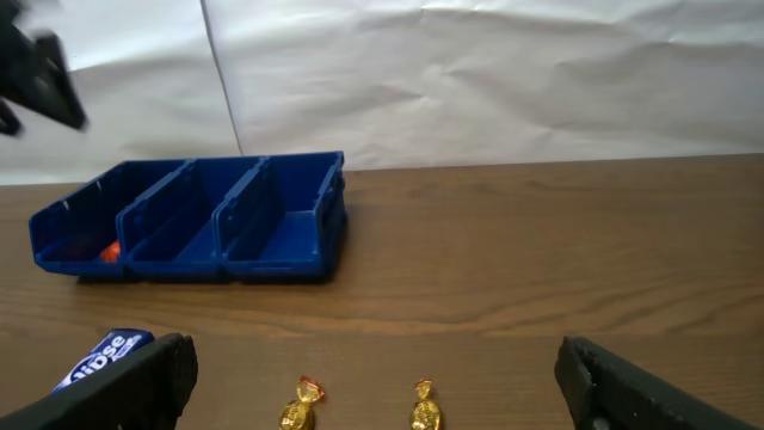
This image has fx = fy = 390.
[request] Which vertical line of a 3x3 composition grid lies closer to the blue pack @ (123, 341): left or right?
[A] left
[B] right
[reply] A
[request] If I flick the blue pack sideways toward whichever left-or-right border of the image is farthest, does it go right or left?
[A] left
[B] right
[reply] B
